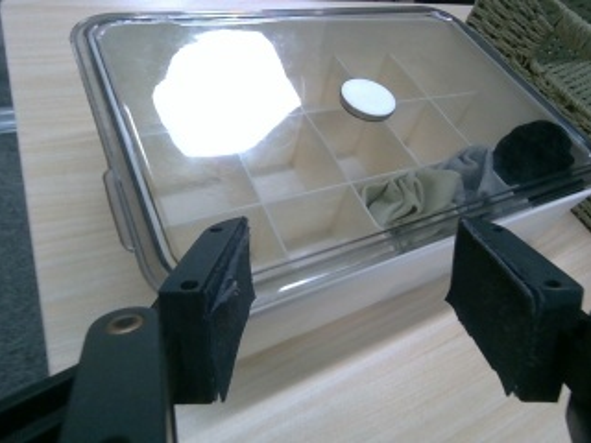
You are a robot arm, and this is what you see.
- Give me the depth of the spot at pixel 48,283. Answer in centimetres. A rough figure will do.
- ~22 centimetres.
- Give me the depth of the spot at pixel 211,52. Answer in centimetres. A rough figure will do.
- ~27 centimetres.
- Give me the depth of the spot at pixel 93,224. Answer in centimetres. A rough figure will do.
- ~25 centimetres.
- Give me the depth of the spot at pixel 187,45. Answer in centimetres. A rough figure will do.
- ~26 centimetres.
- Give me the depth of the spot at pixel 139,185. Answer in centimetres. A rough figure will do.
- ~17 centimetres.
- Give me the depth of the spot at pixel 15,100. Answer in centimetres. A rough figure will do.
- ~29 centimetres.
